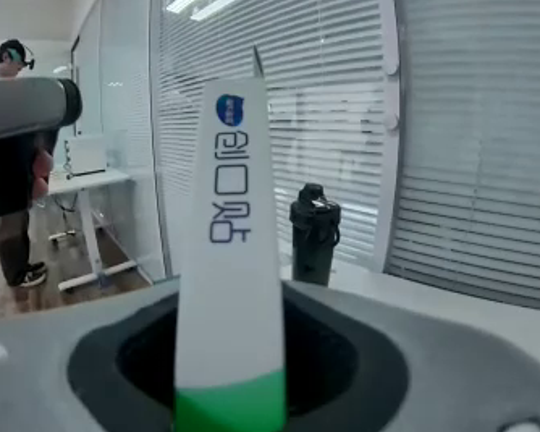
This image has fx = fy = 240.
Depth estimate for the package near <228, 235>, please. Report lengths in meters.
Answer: 0.090 meters
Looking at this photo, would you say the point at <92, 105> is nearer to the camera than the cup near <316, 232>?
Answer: No
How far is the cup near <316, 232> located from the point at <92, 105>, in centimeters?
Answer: 262.4 centimeters
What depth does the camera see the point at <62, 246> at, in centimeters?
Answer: 197.2 centimeters
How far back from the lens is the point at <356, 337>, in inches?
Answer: 2.7 inches
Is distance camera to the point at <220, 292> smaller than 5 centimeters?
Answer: No
